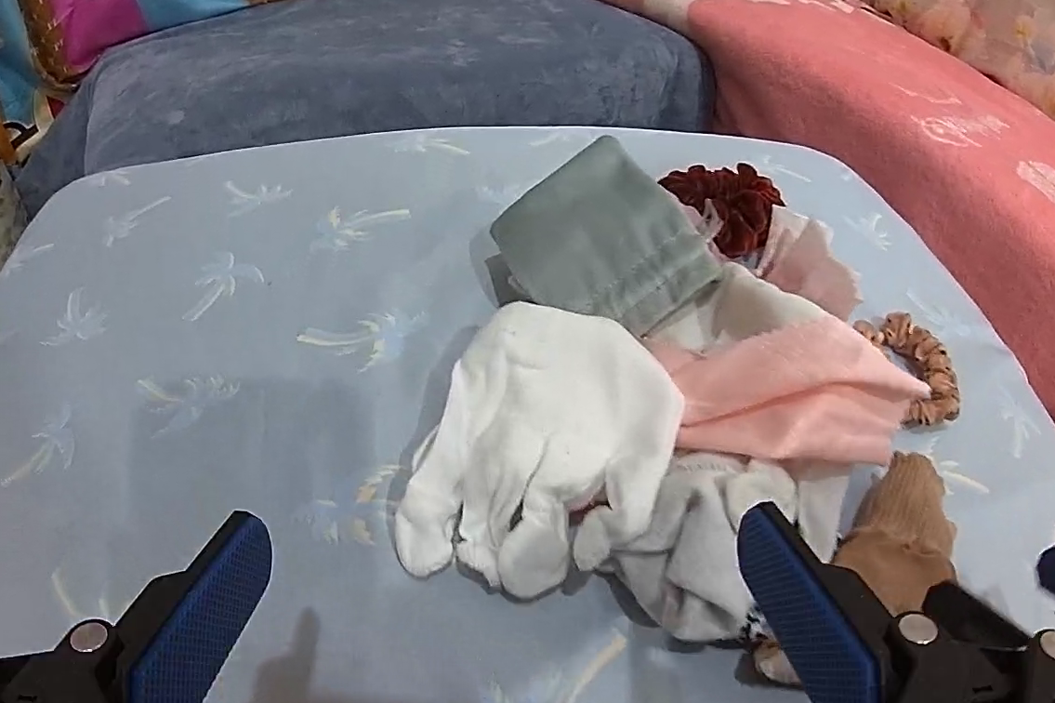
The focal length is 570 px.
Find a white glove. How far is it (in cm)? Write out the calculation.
Location: (562, 411)
Edges: (499, 587), (588, 317)
Span in the image = sqrt((588 - 499)^2 + (587 - 317)^2) = 284 px
Physical span: about 9.7 cm
Distance = focal length * physical span / span in the image = 570 * 9.7 / 284 = 19.5 cm
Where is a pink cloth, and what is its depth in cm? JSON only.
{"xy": [810, 50], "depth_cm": 50.5}
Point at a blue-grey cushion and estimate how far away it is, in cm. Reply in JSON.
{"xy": [464, 50], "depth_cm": 53.2}
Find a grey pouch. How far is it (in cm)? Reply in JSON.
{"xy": [598, 239], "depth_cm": 22.9}
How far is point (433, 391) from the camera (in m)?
0.23
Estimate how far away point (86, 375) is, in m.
0.22
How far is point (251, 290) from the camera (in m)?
0.27
